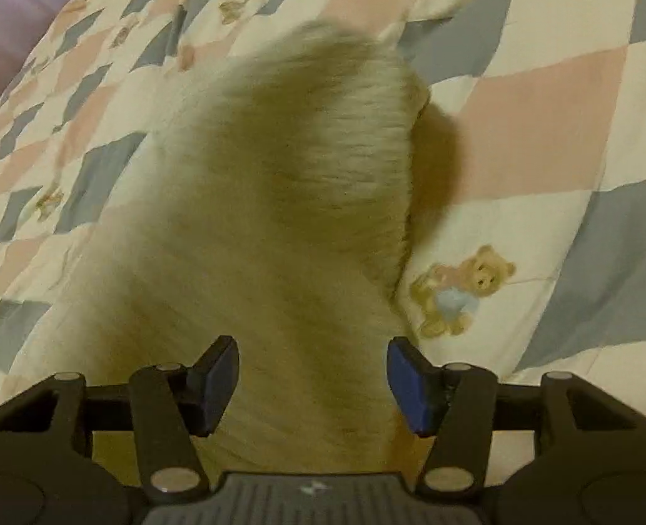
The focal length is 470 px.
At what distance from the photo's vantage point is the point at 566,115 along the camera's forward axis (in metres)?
0.278

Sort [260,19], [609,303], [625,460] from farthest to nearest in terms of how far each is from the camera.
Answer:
[260,19]
[609,303]
[625,460]

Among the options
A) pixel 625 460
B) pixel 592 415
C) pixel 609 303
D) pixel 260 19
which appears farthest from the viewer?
pixel 260 19

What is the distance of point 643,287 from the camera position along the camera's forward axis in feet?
0.736

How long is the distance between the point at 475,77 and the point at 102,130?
17.69 inches

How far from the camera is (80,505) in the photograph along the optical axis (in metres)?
0.049

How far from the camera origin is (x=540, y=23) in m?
0.311

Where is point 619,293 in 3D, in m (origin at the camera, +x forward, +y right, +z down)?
(0.233, 0.173, 0.020)

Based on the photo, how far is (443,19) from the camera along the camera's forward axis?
360mm

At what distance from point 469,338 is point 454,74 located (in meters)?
0.194

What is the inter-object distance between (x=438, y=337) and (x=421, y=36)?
254 mm

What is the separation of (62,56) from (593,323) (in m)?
0.908

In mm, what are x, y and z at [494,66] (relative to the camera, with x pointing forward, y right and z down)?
(311, 129, -145)

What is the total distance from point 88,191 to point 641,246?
0.549 metres

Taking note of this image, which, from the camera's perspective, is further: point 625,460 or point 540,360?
point 540,360

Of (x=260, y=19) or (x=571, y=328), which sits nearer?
(x=571, y=328)

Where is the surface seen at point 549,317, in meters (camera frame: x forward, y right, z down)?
(0.252, 0.134, 0.034)

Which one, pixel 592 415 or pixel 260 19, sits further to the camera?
pixel 260 19

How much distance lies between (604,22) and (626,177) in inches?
5.50

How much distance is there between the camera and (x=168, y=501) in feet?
0.181

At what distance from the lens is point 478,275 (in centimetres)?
27.1

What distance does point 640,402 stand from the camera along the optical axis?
19.9cm

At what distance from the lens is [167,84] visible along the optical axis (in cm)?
49.6
